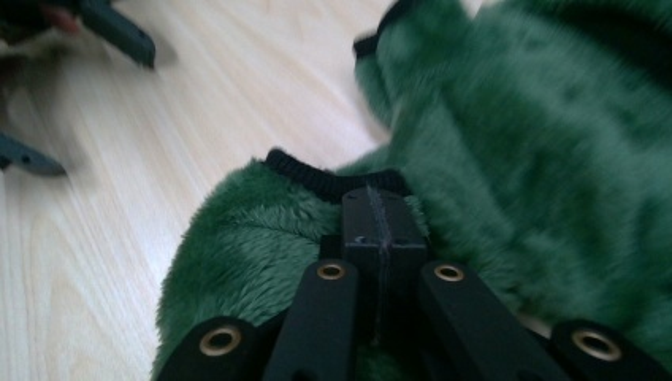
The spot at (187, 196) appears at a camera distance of 16.6 cm.
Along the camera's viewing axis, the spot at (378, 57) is 15.3 cm out.
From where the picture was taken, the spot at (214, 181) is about 16.7 cm away.
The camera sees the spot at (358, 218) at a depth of 8.7 cm.
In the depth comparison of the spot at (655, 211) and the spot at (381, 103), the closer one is the spot at (655, 211).
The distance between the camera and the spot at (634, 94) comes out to 14.5 cm.
